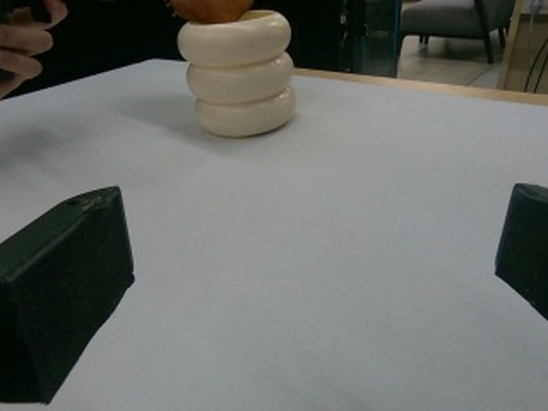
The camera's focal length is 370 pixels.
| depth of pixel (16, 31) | 33.9 cm |
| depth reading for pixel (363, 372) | 14.6 cm |
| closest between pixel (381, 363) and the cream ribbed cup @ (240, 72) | pixel (381, 363) |
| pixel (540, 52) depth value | 121.9 cm |
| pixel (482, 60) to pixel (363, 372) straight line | 353.4 cm |
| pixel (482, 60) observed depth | 298.8 cm |
